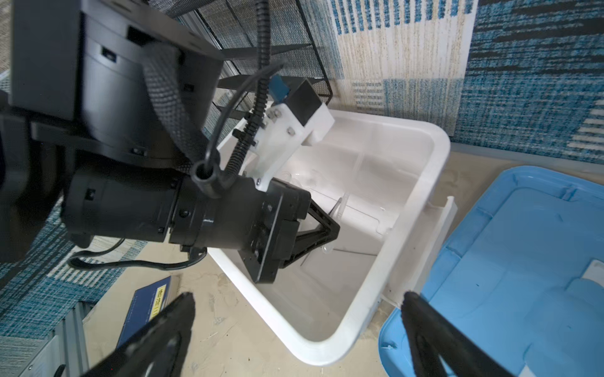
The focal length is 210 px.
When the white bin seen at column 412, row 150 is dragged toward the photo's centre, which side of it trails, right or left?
right
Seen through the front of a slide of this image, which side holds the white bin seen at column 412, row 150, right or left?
right
